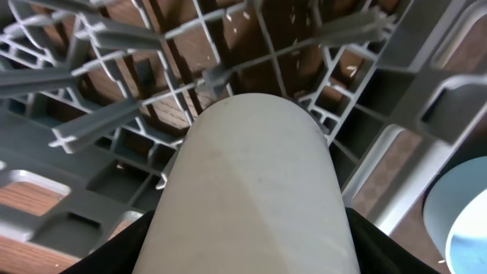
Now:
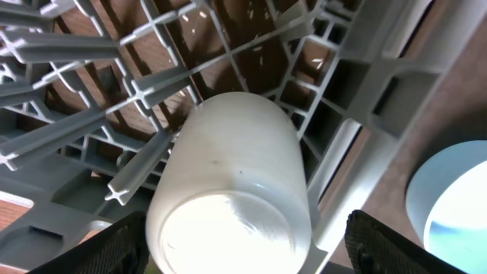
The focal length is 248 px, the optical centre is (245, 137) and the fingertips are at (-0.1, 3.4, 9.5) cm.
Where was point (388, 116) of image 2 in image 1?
[436, 123]
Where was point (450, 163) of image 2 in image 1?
[474, 175]
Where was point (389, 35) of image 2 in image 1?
[439, 47]
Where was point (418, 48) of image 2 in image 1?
[472, 61]
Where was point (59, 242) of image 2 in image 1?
[97, 230]
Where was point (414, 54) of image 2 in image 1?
[469, 67]
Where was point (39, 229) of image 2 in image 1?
[77, 216]
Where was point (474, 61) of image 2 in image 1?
out of view
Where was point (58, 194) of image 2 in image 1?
[92, 182]
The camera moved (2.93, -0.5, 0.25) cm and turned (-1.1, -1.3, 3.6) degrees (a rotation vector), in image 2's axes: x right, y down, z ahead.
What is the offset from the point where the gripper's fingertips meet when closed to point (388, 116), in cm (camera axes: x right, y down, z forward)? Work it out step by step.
In image 1: (436, 123)
Lens distortion: small
Without the rotation = (436, 123) rotated by (1.1, 1.3, -3.6) degrees = (444, 106)
Parallax in x = 444 - 388 = 56 px
Pixels from centre = 444 - 245 = 199 px
Depth = (focal length * move right - pixels from centre * move ahead) / parallax = (248 * 2.93 - 199 * 0.25) / 56 = (726.64 - 49.75) / 56 = 676.89 / 56 = 12.1 cm
Right of the camera = (x - centre x) * depth / focal length = (388 - 245) * 12.1 / 248 = 7.0 cm
Down from the camera = (y - centre y) * depth / focal length = (116 - 137) * 12.1 / 248 = -1.0 cm
From the fingertips = (right, down, depth) - fingertips = (7.0, -1.0, 12.1) - (-0.1, 3.4, 9.5) = (7.1, -4.4, 2.6) cm
Would the fingertips close on that exact spot? no
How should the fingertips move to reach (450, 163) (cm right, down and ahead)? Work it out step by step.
In image 1: (474, 175)
Lens distortion: small
Without the rotation = (474, 175) rotated by (1.1, 1.3, -3.6) degrees = (486, 156)
Parallax in x = 486 - 450 = 36 px
Pixels from centre = 486 - 245 = 241 px
Depth = (focal length * move right - pixels from centre * move ahead) / parallax = (248 * 2.93 - 241 * 0.25) / 36 = (726.64 - 60.25) / 36 = 666.39 / 36 = 18.5 cm
Right of the camera: about 15.5 cm
Down from the camera: about 2.0 cm
From the fingertips = (right, down, depth) - fingertips = (15.5, 2.0, 18.5) - (-0.1, 3.4, 9.5) = (15.6, -1.4, 9.0) cm
Would the fingertips close on that exact spot? no
